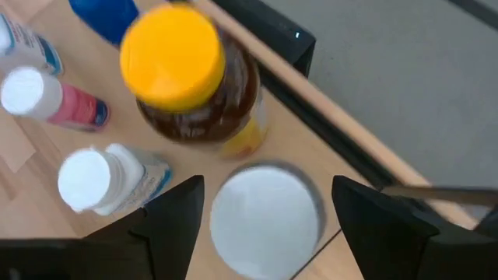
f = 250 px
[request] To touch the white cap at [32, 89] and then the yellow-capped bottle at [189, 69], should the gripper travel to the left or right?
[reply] right
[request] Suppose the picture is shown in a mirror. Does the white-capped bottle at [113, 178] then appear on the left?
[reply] no
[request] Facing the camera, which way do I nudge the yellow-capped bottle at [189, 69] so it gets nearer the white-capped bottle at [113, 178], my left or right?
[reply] right
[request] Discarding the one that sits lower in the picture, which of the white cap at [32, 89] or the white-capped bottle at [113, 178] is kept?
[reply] the white cap
